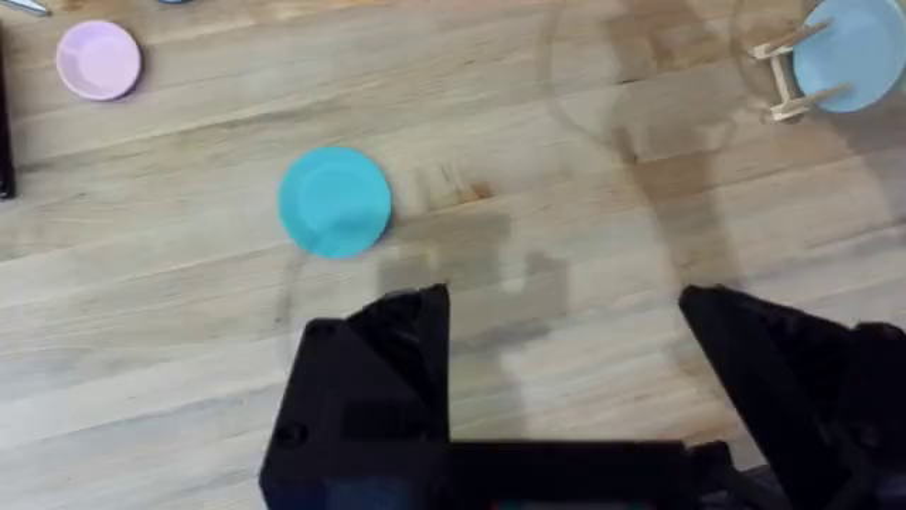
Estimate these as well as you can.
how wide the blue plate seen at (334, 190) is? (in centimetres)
11.4
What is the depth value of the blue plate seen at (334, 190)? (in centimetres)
53.8
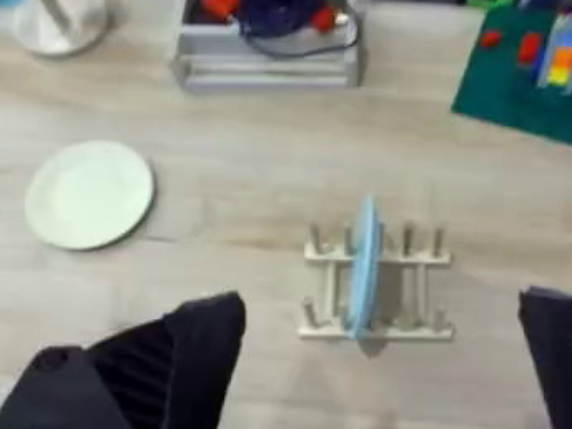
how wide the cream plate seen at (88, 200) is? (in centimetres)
11.8
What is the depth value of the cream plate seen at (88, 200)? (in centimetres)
56.7
